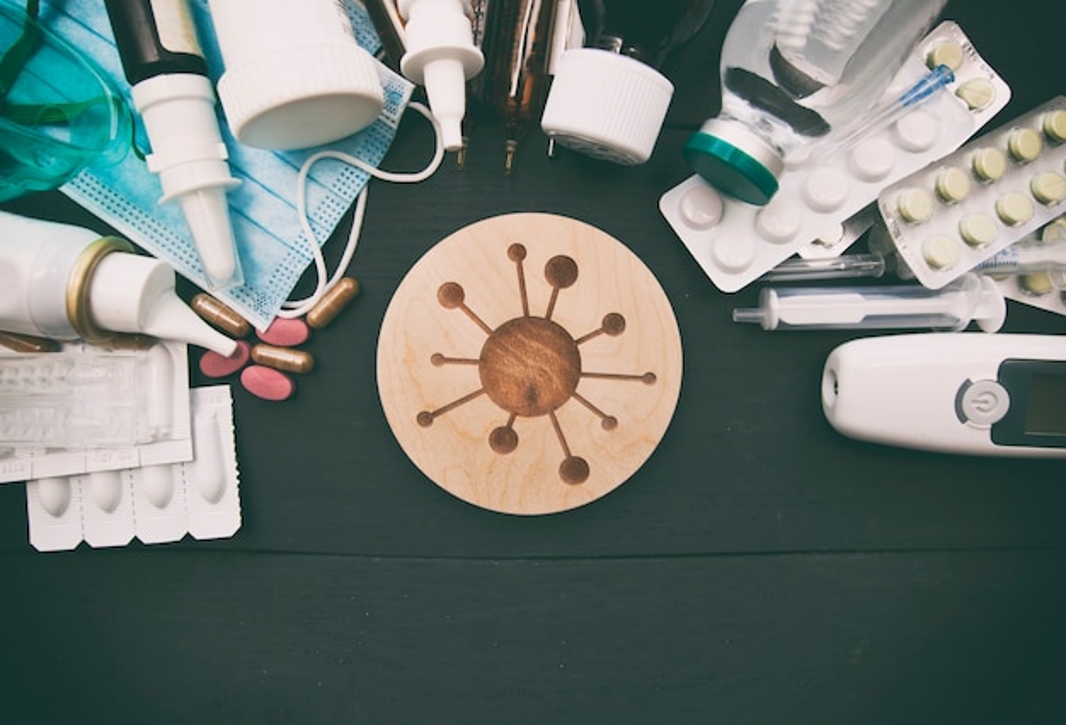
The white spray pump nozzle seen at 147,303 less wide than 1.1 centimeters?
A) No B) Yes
A

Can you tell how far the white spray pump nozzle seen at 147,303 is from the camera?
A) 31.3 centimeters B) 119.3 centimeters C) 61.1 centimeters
A

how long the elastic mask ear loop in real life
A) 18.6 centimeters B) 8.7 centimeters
B

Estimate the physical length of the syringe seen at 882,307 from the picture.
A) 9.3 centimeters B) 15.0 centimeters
A

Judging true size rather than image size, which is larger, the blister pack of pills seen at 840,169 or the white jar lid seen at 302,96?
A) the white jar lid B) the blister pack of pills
B

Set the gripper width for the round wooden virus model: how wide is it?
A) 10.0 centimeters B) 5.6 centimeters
A

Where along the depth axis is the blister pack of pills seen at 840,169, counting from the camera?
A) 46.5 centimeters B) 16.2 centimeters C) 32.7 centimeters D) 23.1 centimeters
C

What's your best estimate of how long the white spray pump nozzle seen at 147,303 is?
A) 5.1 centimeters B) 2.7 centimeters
A

